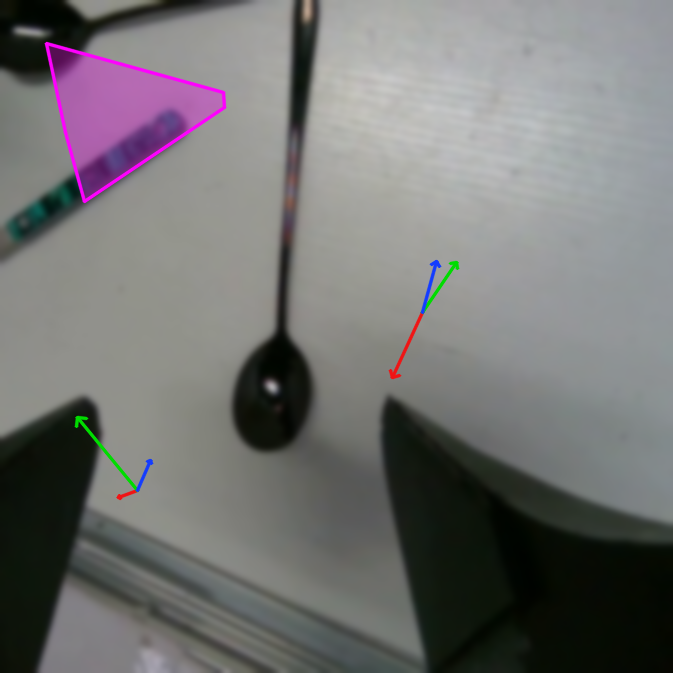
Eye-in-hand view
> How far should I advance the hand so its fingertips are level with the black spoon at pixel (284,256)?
4.8 in
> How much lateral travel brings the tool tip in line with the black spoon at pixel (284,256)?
right 0.6 in
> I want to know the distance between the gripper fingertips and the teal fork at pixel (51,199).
7.9 in
